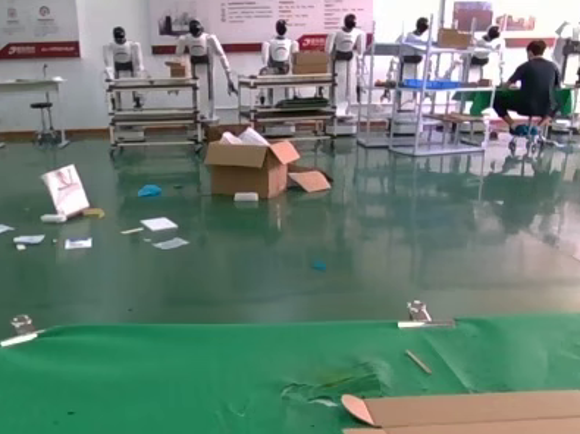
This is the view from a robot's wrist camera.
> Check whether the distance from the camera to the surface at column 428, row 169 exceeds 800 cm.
no
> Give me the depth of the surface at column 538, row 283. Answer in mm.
I'd say 2914 mm.
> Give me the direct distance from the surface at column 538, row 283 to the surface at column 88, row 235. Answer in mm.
Just about 2493 mm.
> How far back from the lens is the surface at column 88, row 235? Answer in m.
It's about 3.426 m away.
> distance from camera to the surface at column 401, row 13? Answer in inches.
Roughly 240.8 in from the viewpoint.
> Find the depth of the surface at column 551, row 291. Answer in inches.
Roughly 111.9 in.
